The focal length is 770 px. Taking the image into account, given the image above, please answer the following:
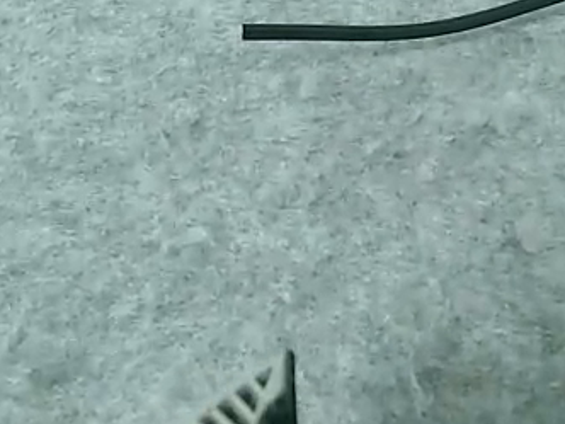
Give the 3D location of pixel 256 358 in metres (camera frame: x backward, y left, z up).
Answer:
(-0.180, 0.006, -0.034)

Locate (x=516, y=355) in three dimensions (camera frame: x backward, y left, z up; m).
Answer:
(-0.177, -0.055, -0.034)

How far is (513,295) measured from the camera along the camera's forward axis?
0.600 feet

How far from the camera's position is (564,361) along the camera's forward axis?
176 millimetres

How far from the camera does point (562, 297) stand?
0.182 metres

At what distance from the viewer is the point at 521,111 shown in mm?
198

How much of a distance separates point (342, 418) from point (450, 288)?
0.041m

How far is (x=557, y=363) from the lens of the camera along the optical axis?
17.6cm

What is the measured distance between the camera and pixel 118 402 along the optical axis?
0.178 meters

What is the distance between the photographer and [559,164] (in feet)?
0.637

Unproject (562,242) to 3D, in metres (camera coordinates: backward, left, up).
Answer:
(-0.187, -0.070, -0.008)

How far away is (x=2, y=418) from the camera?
179mm

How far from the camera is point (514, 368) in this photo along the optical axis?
17.6cm
